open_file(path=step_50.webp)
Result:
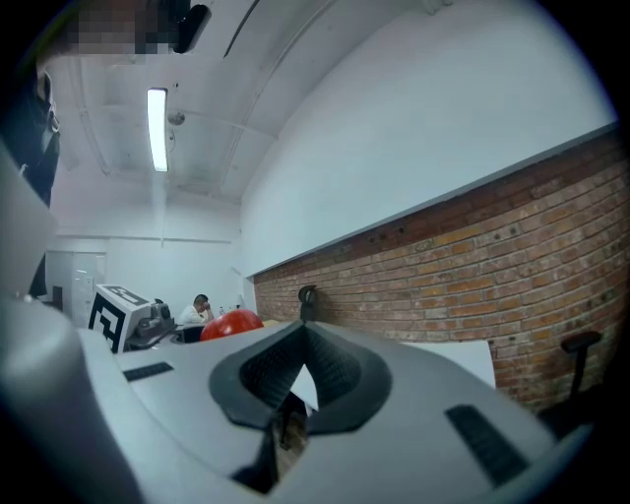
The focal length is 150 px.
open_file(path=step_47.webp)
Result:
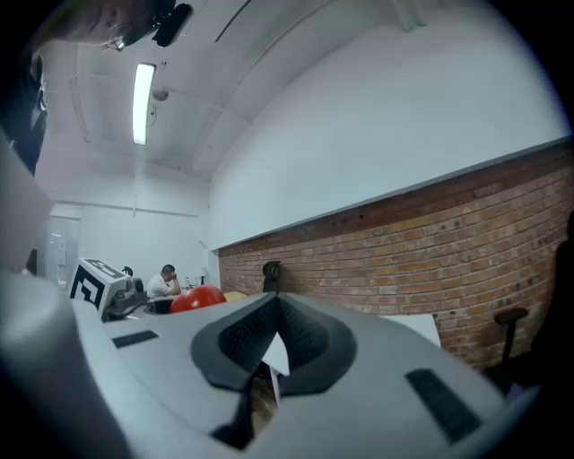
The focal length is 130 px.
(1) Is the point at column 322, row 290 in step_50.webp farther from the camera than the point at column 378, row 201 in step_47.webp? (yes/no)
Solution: Yes
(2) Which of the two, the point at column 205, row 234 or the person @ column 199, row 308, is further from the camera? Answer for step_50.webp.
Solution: point at column 205, row 234
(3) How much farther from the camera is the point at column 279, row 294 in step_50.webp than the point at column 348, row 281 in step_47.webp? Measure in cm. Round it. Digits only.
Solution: 95
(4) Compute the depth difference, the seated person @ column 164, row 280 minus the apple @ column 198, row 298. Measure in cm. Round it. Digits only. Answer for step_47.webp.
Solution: 127
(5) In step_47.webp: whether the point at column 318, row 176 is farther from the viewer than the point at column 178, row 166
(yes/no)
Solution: No
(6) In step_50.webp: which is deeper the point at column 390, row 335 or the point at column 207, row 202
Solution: point at column 207, row 202
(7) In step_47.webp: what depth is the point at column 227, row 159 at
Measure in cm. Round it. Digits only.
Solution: 209
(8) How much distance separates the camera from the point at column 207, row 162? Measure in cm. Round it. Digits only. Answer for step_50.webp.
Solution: 183
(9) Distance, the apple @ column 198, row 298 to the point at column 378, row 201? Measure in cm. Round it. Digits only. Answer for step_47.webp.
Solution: 92
